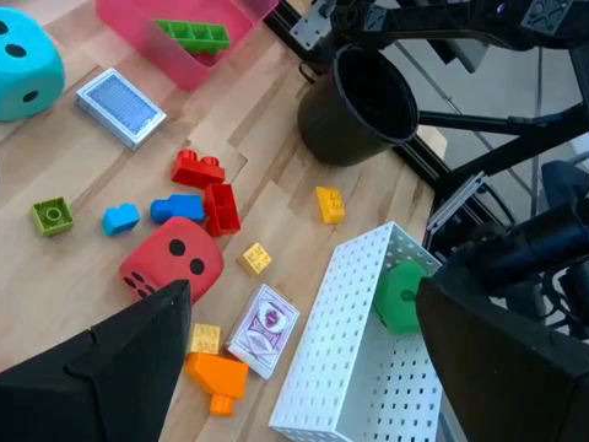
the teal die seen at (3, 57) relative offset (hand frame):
left: 27 centimetres, up: 8 centimetres and forward: 31 centimetres
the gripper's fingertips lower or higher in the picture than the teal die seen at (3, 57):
lower
